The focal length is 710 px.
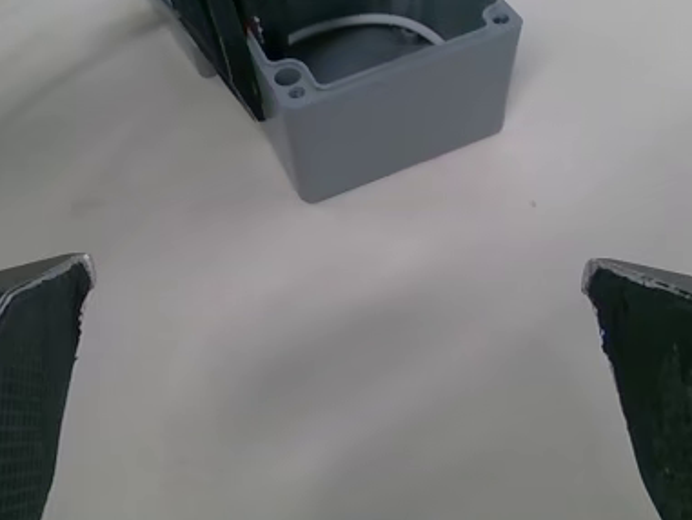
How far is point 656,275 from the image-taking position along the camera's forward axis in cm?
9.8

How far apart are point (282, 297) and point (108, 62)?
0.442 feet

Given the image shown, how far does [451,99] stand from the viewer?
0.684 feet

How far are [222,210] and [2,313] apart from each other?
0.15m

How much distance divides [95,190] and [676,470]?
0.20 meters

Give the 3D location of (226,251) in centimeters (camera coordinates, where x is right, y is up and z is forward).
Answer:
(-3.6, 0.3, 21.3)

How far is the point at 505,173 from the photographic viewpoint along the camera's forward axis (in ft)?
0.72

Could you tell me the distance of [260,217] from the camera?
0.721 ft

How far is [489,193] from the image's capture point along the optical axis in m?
0.22

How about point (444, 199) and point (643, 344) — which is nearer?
point (643, 344)

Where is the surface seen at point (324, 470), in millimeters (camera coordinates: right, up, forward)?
(-5, -49, 168)

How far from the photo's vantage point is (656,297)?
3.58 inches

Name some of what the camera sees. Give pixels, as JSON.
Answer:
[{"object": "gray box", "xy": [395, 53]}]

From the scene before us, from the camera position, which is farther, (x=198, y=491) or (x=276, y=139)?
(x=276, y=139)

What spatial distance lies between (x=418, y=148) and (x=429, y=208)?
0.02m

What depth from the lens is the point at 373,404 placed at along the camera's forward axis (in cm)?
17.7

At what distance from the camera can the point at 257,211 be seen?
22.1cm
